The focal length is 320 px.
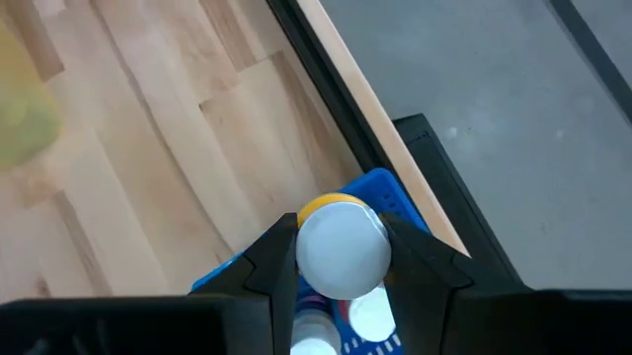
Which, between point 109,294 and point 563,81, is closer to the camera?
point 109,294

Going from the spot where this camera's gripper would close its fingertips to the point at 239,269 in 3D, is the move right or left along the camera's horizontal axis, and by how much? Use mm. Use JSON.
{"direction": "left", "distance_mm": 26}

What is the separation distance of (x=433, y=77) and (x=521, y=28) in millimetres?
405

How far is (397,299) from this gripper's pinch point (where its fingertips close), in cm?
2.7

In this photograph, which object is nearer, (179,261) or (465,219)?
(179,261)

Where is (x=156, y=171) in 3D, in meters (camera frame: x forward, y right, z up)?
(0.272, -0.134, 0.004)

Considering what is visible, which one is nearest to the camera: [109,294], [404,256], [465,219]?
[404,256]

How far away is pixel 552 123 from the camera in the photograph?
46.02 inches

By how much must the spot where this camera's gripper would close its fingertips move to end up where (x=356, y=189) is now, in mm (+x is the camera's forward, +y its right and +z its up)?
(110, 19, 9)

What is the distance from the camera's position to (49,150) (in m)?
0.273

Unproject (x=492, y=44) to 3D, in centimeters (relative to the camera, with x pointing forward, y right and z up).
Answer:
(119.4, 66.8, 49.0)

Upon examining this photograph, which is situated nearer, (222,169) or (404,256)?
(404,256)

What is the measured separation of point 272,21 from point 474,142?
1.061 metres

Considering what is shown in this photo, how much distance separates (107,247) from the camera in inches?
10.40

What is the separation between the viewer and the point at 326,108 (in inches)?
11.00

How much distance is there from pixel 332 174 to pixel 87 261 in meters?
0.215

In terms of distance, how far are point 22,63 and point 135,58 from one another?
0.098m

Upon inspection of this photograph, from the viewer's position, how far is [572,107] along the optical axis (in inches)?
46.39

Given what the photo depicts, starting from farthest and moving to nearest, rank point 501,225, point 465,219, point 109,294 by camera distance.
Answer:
point 501,225 > point 465,219 > point 109,294

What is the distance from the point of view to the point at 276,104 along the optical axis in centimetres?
28.0

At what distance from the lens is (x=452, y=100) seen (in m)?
1.167

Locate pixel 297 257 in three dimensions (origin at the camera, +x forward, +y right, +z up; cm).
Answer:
(8.8, -0.4, -2.3)

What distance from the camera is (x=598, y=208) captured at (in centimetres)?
114.0

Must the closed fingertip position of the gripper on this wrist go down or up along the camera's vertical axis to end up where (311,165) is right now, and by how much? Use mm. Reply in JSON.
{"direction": "up", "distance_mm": 27}

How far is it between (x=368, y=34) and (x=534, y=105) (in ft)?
2.183

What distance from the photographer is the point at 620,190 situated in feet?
3.771

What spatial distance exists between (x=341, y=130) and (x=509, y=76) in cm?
119.2
